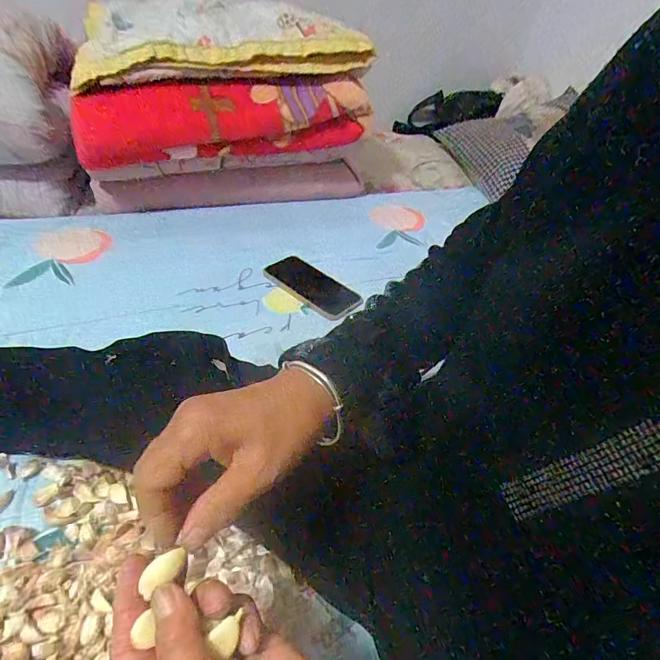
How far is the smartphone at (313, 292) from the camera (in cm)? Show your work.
Opposite edges: (271, 264), (350, 312)
True size parallel to the image plane ≈ 15.3 cm
Size in the image = √((350 - 271)² + (312 - 264)²) = 92 px
Focal length ≈ 420 px
Depth = focal length · true size / size in the image = 420 · 15.3 / 92 = 69.8 cm
